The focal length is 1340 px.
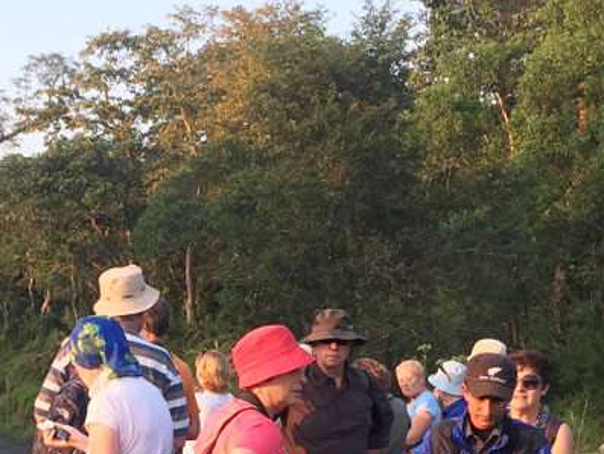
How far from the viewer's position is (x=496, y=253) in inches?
921

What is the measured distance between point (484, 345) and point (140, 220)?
24.0 meters

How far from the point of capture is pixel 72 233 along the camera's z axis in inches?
1341

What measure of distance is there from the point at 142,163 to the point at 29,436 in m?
8.94

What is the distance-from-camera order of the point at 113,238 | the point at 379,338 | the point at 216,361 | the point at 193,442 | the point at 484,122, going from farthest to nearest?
the point at 113,238
the point at 484,122
the point at 379,338
the point at 216,361
the point at 193,442

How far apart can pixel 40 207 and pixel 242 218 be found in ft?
35.4

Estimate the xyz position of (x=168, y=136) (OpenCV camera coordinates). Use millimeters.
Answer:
(-3591, -2441, 36125)

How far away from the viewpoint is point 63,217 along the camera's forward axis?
3372 centimetres

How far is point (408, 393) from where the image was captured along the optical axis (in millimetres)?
8278

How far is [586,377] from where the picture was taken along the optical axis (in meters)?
24.4

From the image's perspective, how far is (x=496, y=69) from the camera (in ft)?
86.0

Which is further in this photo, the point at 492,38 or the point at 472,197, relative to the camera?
the point at 492,38

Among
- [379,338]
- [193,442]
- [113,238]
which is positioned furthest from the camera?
[113,238]

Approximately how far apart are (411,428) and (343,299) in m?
14.9

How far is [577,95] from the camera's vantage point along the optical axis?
81.4 ft

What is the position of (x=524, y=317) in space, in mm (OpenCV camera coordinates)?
(3919, 1641, 25023)

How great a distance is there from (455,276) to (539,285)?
2.40m

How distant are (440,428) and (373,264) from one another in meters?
17.5

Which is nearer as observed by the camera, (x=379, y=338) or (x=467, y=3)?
(x=379, y=338)

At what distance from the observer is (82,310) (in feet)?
122

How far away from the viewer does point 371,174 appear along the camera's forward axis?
2331 centimetres

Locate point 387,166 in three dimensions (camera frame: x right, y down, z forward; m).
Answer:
(1.40, -1.01, 23.31)

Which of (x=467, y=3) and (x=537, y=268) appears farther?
(x=467, y=3)
